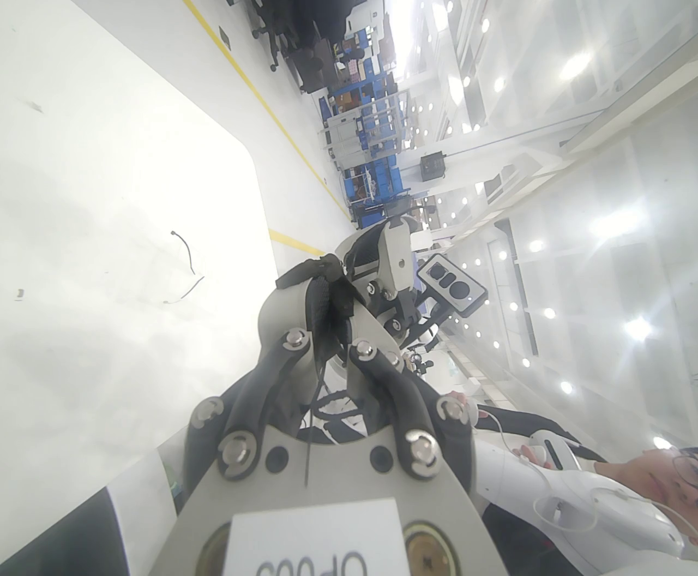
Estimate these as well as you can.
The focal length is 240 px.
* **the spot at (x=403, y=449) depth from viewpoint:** 61 millimetres
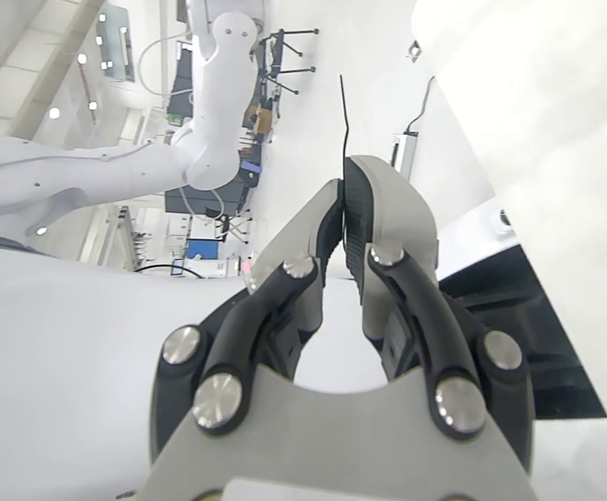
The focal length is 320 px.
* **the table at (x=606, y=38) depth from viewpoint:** 229 millimetres
